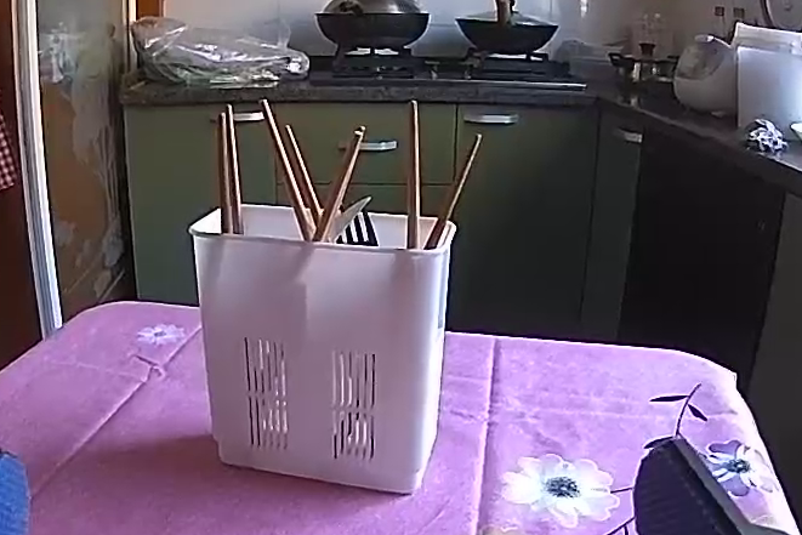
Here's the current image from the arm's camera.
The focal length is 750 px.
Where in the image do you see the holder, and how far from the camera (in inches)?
(322,347), 16 in
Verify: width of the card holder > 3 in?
card holder not found
